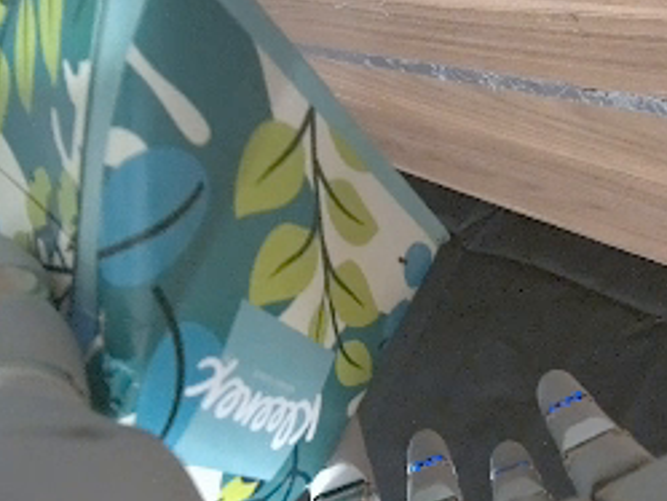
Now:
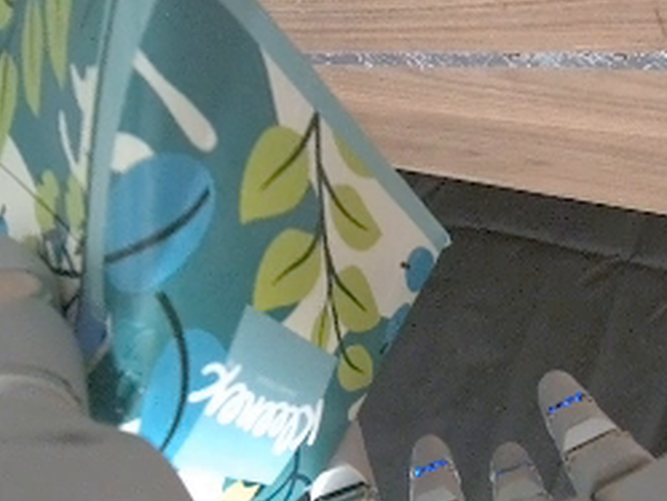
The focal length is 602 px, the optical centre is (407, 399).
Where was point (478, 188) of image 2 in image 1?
[528, 223]
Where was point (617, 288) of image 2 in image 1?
[657, 349]
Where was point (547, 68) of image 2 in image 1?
[620, 109]
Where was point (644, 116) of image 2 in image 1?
out of view
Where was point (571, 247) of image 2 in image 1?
[617, 300]
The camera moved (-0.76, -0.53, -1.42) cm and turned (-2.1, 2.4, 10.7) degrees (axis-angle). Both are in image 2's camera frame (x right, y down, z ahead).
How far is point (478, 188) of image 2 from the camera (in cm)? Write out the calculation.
In image 1: (528, 223)
Lens distortion: small, but non-square pixels can throw off triangulation
Estimated depth ~ 74.9 cm
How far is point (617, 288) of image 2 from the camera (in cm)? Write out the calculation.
In image 1: (657, 349)
Lens distortion: small, but non-square pixels can throw off triangulation
Estimated depth ~ 63.5 cm
